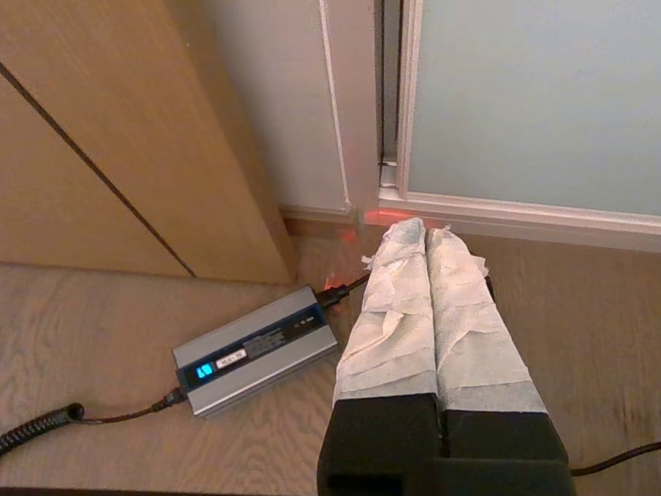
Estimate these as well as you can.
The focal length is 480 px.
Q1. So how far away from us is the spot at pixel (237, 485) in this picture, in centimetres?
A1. About 68 centimetres.

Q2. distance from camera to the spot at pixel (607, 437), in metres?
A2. 0.63 metres or so.

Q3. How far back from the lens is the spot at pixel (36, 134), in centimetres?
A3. Estimated at 47 centimetres.

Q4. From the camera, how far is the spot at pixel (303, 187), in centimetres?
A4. 71 centimetres from the camera.

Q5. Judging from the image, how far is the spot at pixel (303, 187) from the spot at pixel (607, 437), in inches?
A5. Somewhere around 22 inches.

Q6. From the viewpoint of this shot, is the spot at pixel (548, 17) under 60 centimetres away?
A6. Yes

